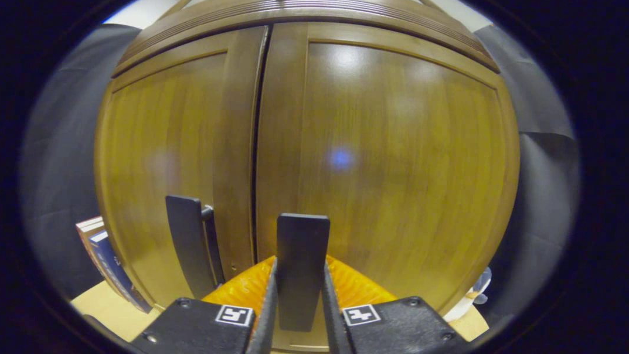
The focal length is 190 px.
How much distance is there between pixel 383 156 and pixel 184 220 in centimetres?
16.6

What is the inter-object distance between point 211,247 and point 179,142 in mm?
116

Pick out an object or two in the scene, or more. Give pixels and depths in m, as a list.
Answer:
- cabinet doors (390, 163): 0.146 m
- door handle (302, 262): 0.113 m

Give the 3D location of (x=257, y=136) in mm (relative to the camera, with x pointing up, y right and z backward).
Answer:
(34, -41, -130)

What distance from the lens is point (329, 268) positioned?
0.12 meters

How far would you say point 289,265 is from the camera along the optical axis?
0.368 ft

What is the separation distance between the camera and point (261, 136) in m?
0.13

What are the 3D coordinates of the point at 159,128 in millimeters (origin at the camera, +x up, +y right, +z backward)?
(61, -159, -140)

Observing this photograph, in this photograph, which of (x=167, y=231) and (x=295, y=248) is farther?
(x=167, y=231)

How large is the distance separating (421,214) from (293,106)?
153mm

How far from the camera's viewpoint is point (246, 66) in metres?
0.12

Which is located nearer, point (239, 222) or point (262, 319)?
point (262, 319)

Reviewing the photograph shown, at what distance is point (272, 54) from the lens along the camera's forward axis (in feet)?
0.38

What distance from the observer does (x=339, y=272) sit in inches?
4.25

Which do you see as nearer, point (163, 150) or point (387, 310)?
point (387, 310)

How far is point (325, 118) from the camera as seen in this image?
0.14m

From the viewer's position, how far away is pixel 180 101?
0.14 metres

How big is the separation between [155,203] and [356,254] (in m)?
0.22
